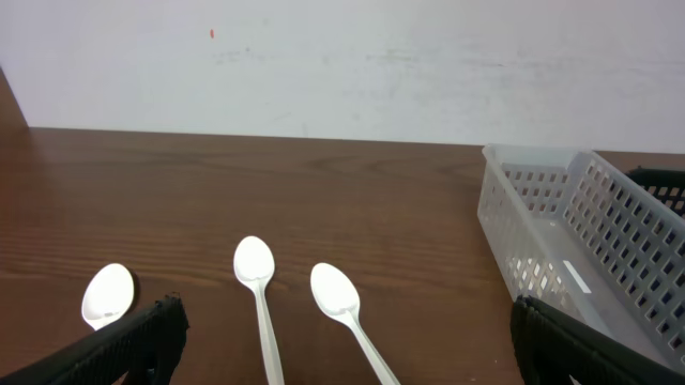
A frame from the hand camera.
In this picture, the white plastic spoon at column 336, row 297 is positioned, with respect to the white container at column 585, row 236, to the left.
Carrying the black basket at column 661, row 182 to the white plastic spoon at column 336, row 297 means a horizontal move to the left in the frame.
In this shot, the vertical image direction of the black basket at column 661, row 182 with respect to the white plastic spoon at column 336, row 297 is up.
